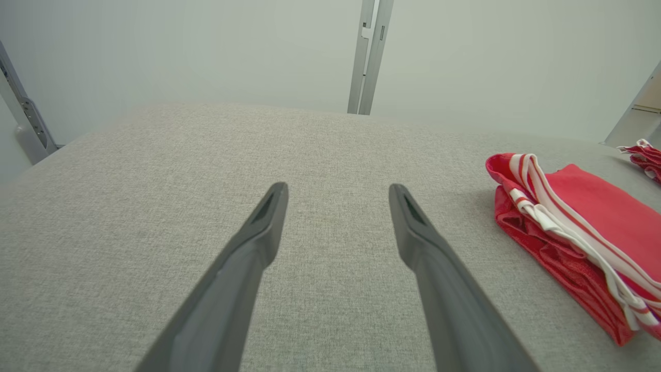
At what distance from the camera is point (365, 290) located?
0.192 metres

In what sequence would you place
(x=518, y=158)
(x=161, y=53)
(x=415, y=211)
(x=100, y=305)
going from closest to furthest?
1. (x=415, y=211)
2. (x=100, y=305)
3. (x=518, y=158)
4. (x=161, y=53)

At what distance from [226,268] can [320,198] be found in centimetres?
19.5

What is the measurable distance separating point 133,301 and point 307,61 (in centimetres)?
70.2

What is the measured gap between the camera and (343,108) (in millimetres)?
811

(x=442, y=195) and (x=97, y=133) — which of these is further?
(x=97, y=133)

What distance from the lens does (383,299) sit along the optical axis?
0.188 m

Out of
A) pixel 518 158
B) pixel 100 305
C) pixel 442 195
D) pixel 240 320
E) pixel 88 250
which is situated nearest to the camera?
pixel 240 320

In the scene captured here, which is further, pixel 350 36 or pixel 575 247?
pixel 350 36

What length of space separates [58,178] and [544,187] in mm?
485

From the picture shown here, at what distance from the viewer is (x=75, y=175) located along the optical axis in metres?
0.261

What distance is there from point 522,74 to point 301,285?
3.108 ft

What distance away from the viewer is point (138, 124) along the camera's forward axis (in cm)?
36.9

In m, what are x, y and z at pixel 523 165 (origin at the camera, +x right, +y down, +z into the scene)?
(0.177, -0.011, 0.227)

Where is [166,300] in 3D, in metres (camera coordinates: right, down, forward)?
(-0.115, 0.086, 0.171)

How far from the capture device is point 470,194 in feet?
0.948

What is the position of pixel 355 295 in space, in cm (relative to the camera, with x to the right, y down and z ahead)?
(1.9, 8.9, 18.8)

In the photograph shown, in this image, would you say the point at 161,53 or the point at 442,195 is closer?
the point at 442,195

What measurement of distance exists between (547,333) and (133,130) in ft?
1.691

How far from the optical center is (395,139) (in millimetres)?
388

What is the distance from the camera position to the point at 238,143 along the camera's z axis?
33.2cm

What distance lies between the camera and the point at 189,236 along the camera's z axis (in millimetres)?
210

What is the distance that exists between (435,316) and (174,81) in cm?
89.3
